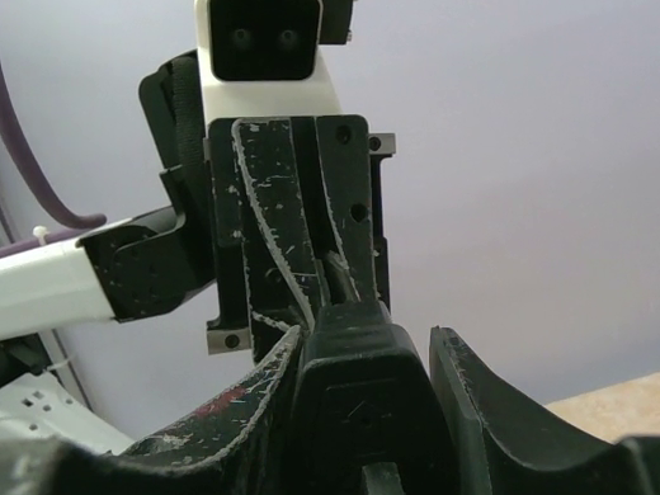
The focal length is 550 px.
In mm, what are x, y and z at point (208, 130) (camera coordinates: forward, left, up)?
(216, 45, 44)

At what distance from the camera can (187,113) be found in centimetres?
28.9

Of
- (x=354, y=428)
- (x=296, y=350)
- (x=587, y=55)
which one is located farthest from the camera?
(x=587, y=55)

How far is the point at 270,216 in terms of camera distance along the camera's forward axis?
0.198 metres

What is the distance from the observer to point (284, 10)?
0.683 feet

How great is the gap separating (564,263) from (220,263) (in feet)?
1.896

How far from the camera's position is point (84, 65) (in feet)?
2.104

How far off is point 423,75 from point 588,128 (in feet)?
0.702

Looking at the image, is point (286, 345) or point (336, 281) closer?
point (286, 345)

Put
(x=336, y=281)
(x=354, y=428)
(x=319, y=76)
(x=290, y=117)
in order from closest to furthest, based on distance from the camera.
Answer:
(x=354, y=428) → (x=336, y=281) → (x=290, y=117) → (x=319, y=76)

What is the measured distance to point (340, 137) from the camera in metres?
0.217

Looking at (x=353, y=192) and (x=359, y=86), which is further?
(x=359, y=86)

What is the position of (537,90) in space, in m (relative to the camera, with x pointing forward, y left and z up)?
(0.637, -0.249, 0.188)

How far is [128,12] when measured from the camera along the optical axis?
0.624 meters

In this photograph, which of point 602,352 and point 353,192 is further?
point 602,352

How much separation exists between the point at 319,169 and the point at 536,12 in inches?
20.80

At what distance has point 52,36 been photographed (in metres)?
0.636

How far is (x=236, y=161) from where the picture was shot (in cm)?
21.3

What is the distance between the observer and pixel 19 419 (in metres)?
0.431

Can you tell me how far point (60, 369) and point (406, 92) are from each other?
0.552m

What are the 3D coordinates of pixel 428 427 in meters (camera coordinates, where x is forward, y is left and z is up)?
(0.096, -0.018, -0.032)

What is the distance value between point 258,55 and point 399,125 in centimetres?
45.4

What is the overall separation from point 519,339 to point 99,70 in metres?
0.603
